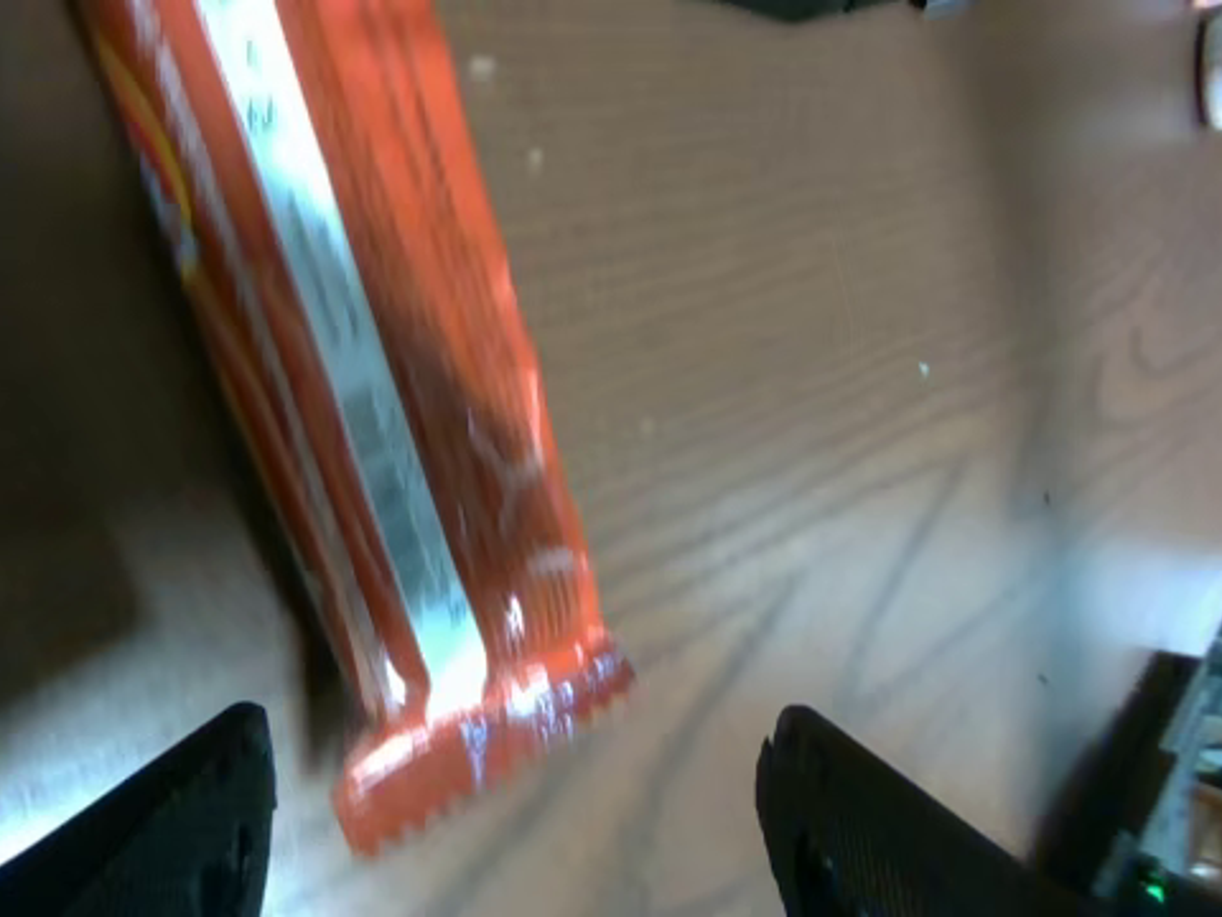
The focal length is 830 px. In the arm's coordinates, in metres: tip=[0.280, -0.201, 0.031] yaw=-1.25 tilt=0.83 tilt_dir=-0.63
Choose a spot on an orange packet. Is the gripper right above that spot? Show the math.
Orange packet: pixel (288, 103)
Going straight down, the gripper lands at: (392, 703)
Offset right in the image ≈ -0.017 m
Offset up in the image ≈ 0.076 m
Image right, in the arm's axes = (cos(yaw), sin(yaw)) = (cos(-1.25), sin(-1.25)) = (0.315, -0.949)
Image up, in the arm's axes = (-sin(yaw), cos(yaw)) = (0.949, 0.315)
Move = offset right × image right + offset up × image up = -0.017 × (0.315, -0.949) + 0.076 × (0.949, 0.315) = (0.067, 0.040) m
New position = tip + move = (0.280, -0.201) + (0.067, 0.040) = (0.347, -0.161) m
Distance to move = √(0.067² + 0.040²) = 0.078 m
Lined up (within 0.02 m)? 0.078 ≥ 0.02, so no
